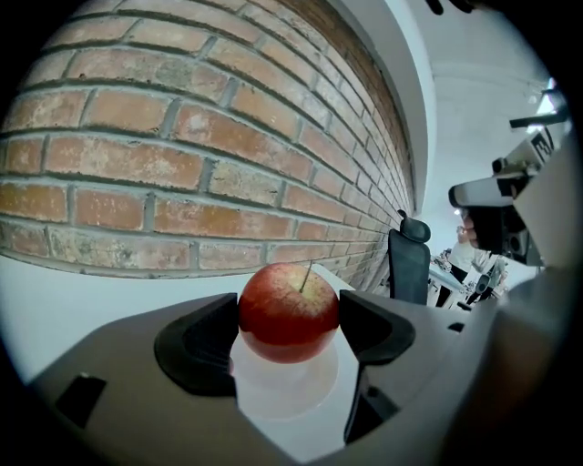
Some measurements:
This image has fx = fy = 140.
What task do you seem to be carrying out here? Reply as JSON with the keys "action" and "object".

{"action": "gripping or placing", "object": "red apple"}

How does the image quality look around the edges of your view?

Fisheye-distorted, with dark corners

I wonder if point <281, 299> is further away from the camera than point <200, 242>. Format: JSON

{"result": false}

Any idea how far point <346, 271> is from point <244, 266> (centimetres)? Format: JSON

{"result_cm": 49.7}

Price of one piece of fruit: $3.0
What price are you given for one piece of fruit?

One piece of fruit is priced at $3.0.

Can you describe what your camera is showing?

A gripper holds a red apple between its black fingers above a white surface, with a brick wall behind it and a black chair and other equipment off to the right.

